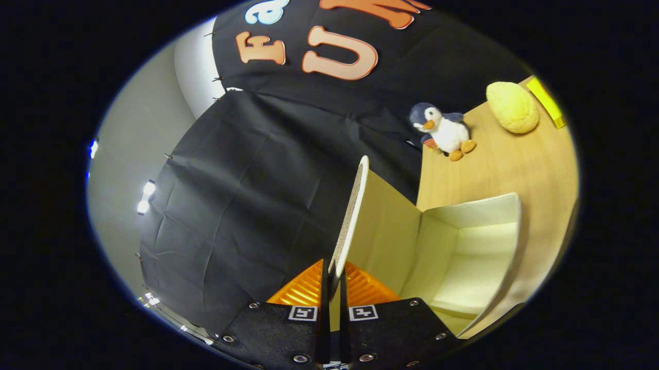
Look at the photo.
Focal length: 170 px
Operator: I wonder if the point at (289, 161) is further away from the camera than the small plush penguin at (443, 130). Yes or no?
Robot: yes
Operator: Work out how far the point at (315, 127) is from the camera's viewpoint. In cm, please.
Robot: 92.9
Operator: I need to know which is nearer the camera, the point at (446, 146) or the point at (294, 169).
Robot: point at (446, 146)
Operator: Is the point at (392, 124) nearer than 200 cm to the camera or not? Yes or no?
Robot: yes
Operator: What depth would a depth sensor at the camera report for the point at (278, 188)? In cm, please.
Robot: 83.7
